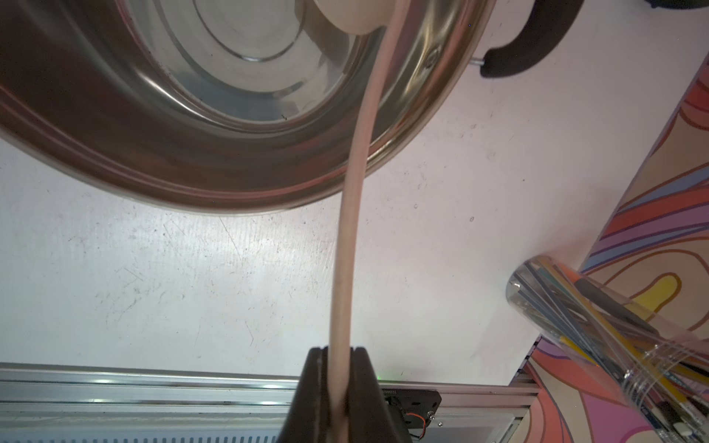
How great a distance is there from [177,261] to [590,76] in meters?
0.475

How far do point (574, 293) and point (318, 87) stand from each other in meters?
0.356

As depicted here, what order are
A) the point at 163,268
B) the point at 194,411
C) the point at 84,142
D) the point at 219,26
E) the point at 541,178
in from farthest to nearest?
the point at 194,411, the point at 541,178, the point at 163,268, the point at 219,26, the point at 84,142

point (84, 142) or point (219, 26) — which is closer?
point (84, 142)

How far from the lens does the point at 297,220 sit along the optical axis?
0.862ft

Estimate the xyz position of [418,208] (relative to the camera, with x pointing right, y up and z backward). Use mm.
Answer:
(87, 13, -283)

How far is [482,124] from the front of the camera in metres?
0.263

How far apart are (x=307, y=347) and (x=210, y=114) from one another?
0.269 metres

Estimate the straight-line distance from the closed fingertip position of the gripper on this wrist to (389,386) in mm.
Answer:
342

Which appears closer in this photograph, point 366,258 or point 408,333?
point 366,258

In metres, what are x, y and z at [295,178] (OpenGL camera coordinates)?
(-0.028, 0.023, -0.146)

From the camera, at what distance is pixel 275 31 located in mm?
205

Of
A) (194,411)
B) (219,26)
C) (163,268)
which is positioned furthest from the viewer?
(194,411)

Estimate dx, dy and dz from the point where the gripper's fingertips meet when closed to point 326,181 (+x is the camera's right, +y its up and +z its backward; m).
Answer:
(-0.010, 0.071, -0.043)

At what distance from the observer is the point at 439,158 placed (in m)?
0.267

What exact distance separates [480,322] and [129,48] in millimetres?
475

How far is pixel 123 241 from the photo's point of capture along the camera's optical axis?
24.0 cm

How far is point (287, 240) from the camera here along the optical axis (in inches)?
10.58

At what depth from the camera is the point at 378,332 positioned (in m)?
0.334

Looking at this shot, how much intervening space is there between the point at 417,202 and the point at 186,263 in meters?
0.254

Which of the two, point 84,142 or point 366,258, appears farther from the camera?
point 366,258

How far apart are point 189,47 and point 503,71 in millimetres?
223

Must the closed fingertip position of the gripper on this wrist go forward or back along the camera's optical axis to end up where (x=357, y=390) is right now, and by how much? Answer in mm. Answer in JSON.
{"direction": "back", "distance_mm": 25}

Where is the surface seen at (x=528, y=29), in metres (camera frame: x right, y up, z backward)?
(0.093, 0.089, -0.124)

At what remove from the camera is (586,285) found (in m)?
0.292

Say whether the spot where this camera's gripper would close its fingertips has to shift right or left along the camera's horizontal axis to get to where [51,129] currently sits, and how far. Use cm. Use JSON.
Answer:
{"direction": "left", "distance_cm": 13.3}

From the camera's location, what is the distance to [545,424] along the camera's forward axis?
42.8 cm
